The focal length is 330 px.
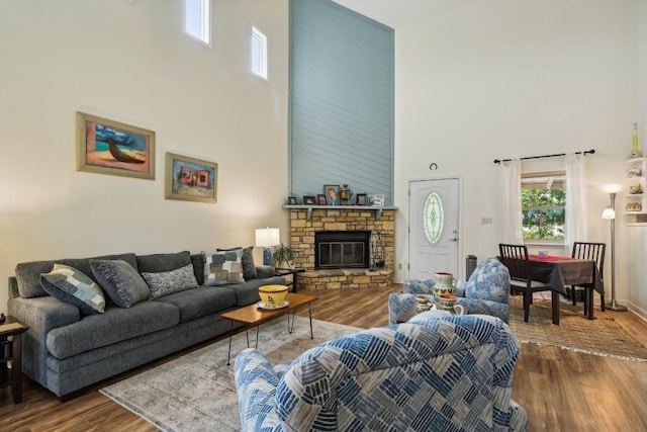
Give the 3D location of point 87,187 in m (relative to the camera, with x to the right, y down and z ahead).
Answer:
(-2.33, -0.28, 3.27)

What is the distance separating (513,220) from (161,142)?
523 cm

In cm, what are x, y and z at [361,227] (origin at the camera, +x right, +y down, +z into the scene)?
(73, 21, 639)

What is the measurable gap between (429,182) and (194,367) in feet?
16.5

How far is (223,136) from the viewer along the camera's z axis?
4863 mm

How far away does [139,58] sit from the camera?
3723 millimetres

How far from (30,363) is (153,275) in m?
1.11

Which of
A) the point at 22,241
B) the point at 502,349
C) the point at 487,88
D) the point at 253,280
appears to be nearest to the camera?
the point at 502,349

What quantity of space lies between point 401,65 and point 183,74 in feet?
13.9

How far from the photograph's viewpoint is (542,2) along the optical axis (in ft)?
17.4

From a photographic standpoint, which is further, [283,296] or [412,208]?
[412,208]

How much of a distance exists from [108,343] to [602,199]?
20.6 feet

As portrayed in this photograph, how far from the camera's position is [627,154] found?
4.71 meters

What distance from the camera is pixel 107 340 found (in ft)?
7.98

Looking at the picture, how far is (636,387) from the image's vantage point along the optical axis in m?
2.46

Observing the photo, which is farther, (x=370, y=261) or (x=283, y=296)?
(x=370, y=261)

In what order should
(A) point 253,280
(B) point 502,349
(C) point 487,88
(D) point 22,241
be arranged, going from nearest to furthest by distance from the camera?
(B) point 502,349 → (D) point 22,241 → (A) point 253,280 → (C) point 487,88

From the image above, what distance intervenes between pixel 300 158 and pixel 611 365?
5.13 meters

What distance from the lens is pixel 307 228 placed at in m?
6.15

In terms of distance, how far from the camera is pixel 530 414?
2121 millimetres

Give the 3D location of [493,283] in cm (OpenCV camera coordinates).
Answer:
(139, 55, 270)

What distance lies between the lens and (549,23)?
523 centimetres

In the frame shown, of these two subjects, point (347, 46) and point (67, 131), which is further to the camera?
point (347, 46)
